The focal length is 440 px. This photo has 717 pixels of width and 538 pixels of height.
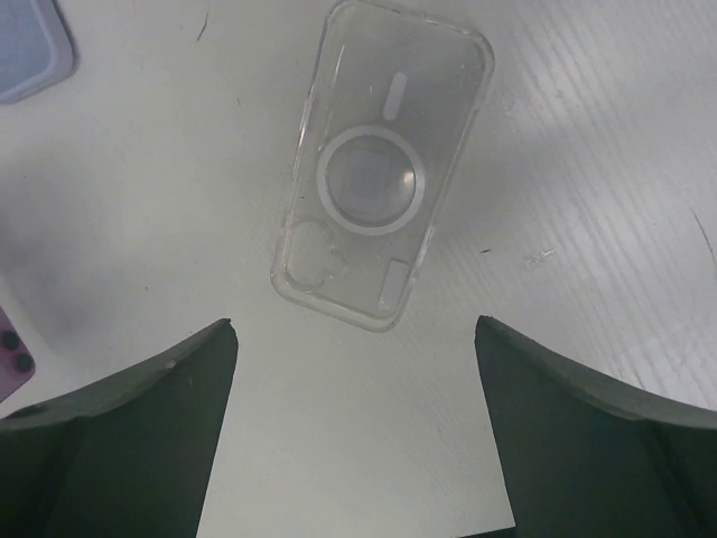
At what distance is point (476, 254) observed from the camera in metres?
0.222

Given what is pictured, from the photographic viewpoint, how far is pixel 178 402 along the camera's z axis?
10.1 cm

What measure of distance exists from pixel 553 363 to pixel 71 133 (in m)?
0.287

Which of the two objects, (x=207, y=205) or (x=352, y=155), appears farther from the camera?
(x=207, y=205)

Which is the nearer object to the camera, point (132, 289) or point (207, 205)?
point (207, 205)

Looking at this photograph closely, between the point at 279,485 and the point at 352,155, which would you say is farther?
the point at 279,485

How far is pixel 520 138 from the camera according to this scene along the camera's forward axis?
0.198 meters

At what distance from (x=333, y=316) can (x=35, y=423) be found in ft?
0.636

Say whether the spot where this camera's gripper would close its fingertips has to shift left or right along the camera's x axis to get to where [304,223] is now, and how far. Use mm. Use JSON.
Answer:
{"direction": "left", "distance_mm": 27}

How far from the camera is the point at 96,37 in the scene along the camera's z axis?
0.774 feet

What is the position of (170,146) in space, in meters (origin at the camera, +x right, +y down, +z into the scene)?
(-0.104, -0.069, 0.244)

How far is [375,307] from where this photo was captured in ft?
0.809

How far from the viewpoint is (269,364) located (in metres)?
0.282

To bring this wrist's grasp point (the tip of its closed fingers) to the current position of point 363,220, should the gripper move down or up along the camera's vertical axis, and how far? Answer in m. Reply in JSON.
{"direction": "up", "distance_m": 0.044}

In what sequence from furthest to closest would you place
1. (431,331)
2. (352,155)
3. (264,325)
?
1. (264,325)
2. (431,331)
3. (352,155)

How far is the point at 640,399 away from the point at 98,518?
97 mm

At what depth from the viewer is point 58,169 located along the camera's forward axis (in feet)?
0.883

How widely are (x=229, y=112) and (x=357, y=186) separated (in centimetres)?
7.9

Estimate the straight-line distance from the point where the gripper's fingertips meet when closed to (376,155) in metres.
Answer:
0.101

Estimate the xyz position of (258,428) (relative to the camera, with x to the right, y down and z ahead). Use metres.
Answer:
(-0.070, 0.112, 0.309)

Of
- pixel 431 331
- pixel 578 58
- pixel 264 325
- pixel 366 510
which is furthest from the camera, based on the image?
pixel 366 510

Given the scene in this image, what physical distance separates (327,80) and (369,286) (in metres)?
0.107

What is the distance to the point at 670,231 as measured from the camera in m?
0.198

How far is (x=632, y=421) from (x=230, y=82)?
22.6 cm

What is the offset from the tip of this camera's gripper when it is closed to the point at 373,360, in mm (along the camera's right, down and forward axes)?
(11, 36, 111)

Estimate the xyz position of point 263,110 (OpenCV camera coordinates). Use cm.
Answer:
(-4.8, -8.2, 22.4)

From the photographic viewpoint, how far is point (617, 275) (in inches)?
8.27
